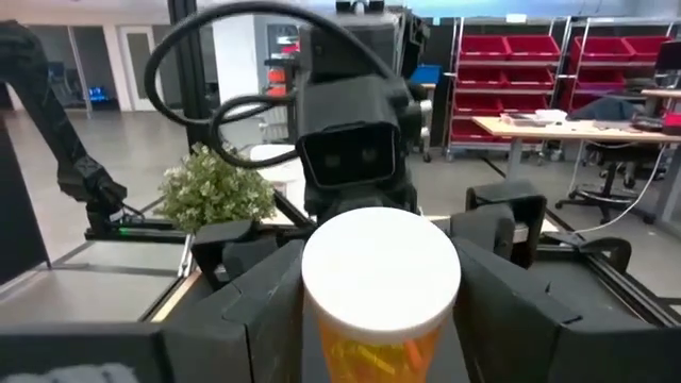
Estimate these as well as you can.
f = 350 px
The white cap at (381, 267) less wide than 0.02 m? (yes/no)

No.

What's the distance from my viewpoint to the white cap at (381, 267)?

It's roughly 95 mm from the lens.

